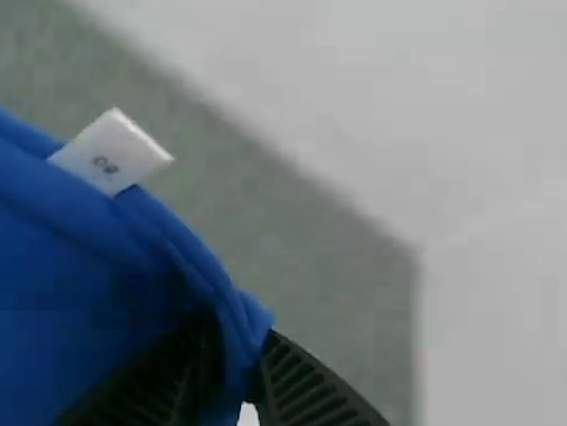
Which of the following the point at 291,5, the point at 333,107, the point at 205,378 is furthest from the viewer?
the point at 333,107

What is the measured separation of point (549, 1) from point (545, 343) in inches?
12.84

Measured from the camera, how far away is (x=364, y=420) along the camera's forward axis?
9.4 cm

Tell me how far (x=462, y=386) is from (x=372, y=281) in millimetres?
156

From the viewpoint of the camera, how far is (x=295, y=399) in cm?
10.1

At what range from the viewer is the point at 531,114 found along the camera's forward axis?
1.911ft

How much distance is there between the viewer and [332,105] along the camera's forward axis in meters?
0.614

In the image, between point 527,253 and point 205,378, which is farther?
point 527,253

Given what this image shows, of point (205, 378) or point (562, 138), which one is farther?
point (562, 138)

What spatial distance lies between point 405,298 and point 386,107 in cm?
25.2

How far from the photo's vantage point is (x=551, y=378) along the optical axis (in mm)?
516

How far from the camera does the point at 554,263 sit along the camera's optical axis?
1.874 ft

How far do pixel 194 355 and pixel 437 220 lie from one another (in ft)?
2.115

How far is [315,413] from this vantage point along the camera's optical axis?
96mm

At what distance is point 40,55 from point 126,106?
0.270 feet

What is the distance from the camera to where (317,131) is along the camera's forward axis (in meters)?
0.643

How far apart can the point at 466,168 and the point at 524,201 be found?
0.078 metres

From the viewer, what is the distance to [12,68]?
438 mm

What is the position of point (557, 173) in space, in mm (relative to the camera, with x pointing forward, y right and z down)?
(621, 314, -45)

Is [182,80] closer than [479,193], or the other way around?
[182,80]

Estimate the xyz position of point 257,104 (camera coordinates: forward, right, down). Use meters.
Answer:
(0.623, -0.031, -0.127)

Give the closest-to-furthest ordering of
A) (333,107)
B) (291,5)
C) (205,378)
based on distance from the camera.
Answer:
1. (205,378)
2. (291,5)
3. (333,107)

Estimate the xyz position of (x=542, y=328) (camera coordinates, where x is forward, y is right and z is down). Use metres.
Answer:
(0.547, 0.265, 0.119)
